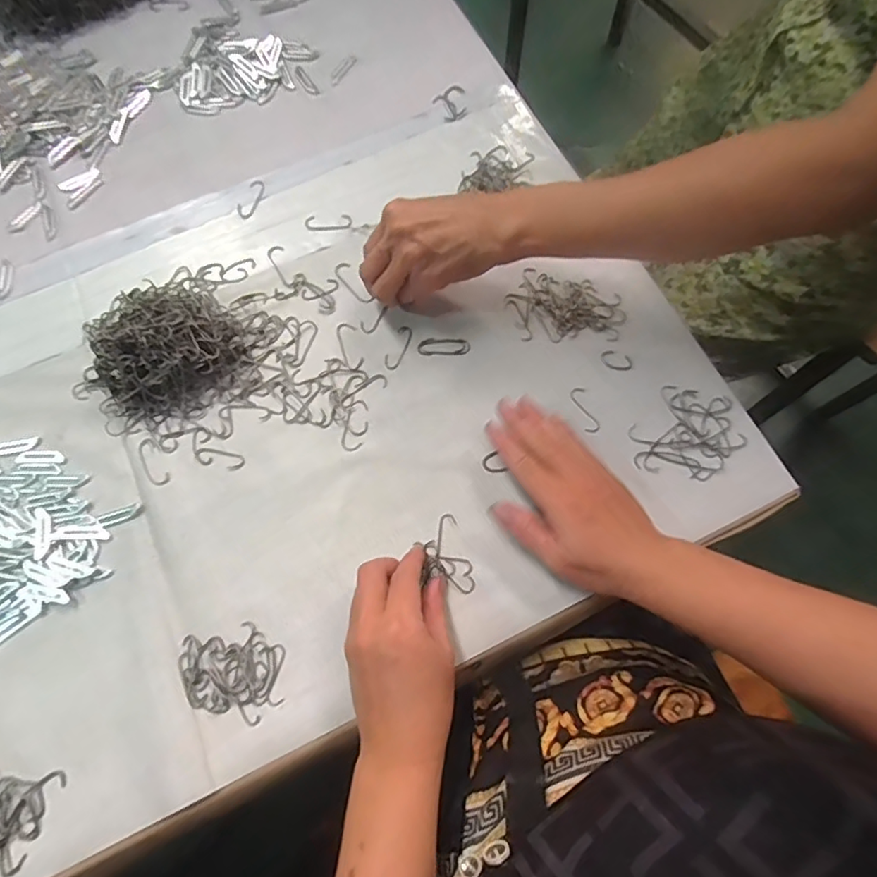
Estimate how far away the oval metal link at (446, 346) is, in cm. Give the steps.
Edge pixels: (416, 347), (470, 347)
Physical size ~ 4.6 cm
Size in the image = 470 - 416 = 54 px
Focal length ~ 560 px
Depth = focal length * physical size / size in the image = 560 * 4.6 / 54 = 47.7 cm
